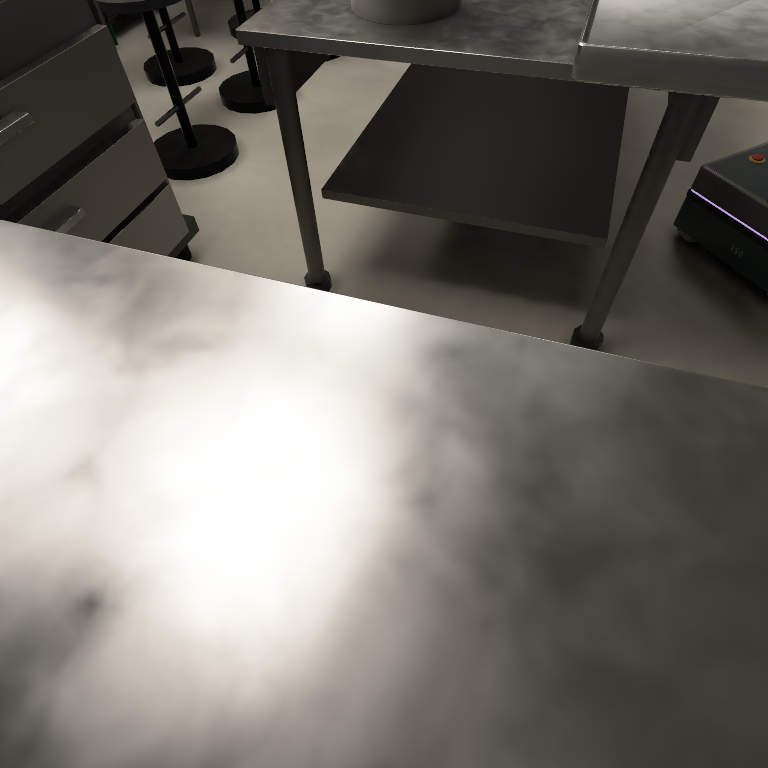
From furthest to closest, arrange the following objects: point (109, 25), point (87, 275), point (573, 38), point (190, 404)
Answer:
point (109, 25) > point (573, 38) > point (87, 275) > point (190, 404)

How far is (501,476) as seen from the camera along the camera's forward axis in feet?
0.964

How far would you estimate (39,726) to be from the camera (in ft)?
0.751

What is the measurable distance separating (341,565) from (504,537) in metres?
0.086

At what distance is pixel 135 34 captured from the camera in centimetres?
319.7

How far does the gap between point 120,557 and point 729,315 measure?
1849mm

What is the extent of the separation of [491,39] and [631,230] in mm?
523

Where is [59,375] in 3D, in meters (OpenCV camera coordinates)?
(-0.218, -0.006, 0.350)

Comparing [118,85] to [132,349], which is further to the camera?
[118,85]

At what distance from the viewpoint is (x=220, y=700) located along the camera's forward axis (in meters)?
0.233

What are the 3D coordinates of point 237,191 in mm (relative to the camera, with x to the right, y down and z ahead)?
(-601, -790, 2134)

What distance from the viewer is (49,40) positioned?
3.927ft

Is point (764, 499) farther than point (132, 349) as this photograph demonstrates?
No

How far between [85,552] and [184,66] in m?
3.195

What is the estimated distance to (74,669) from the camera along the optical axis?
242 millimetres

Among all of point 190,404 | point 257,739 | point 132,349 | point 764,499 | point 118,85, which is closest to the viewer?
point 257,739

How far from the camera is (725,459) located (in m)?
0.295

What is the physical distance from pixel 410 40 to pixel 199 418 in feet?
3.435

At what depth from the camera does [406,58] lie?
1.060 m

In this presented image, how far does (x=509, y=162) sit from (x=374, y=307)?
138.2 cm

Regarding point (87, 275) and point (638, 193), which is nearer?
point (87, 275)

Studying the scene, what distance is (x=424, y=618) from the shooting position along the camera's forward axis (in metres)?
0.250

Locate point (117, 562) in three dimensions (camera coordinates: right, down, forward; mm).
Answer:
(-139, 93, 272)
